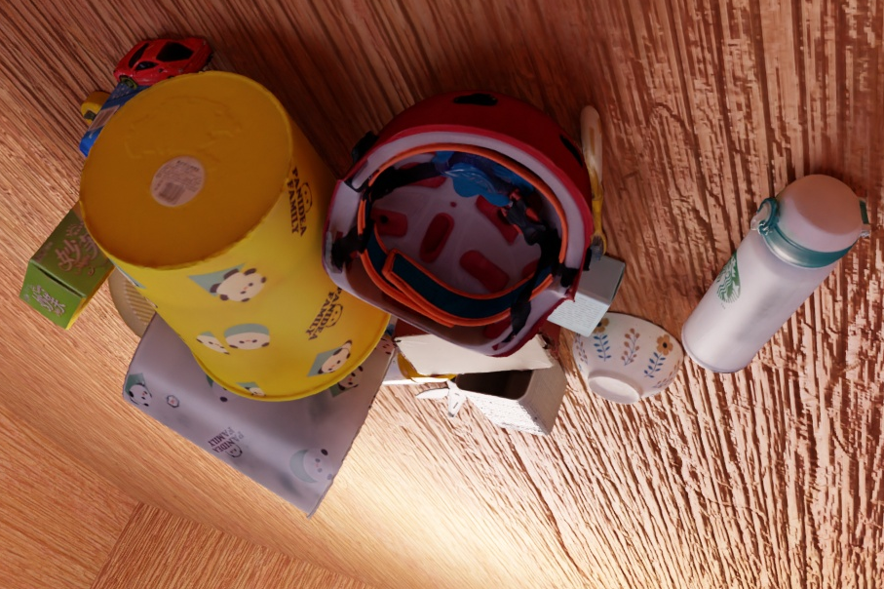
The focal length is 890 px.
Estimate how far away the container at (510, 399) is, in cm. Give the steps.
Opposite edges: (457, 388), (565, 376)
Real size across the view: about 12.7 cm
Size in pixels = sqrt((565 - 457)^2 + (388 - 376)^2) = 109 px
Depth = focal length * real size / size in pixels = 890 * 12.7 / 109 = 103.7 cm
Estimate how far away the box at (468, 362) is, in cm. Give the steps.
Opposite edges: (397, 347), (557, 359)
Real size across the view: about 17.1 cm
Size in pixels = sqrt((557 - 397)^2 + (359 - 347)^2) = 160 px
Depth = focal length * real size / size in pixels = 890 * 17.1 / 160 = 95.1 cm
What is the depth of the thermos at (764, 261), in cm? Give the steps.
Opposite edges: (846, 184), (687, 355)
Real size across the view: about 18.6 cm
Size in pixels = sqrt((846 - 687)^2 + (355 - 184)^2) = 233 px
Depth = focal length * real size / size in pixels = 890 * 18.6 / 233 = 71.0 cm
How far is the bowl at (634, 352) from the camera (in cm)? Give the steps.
Opposite edges: (573, 356), (683, 356)
Real size across the view: about 11.5 cm
Size in pixels = 683 - 573 = 110 px
Depth = focal length * real size / size in pixels = 890 * 11.5 / 110 = 93.0 cm
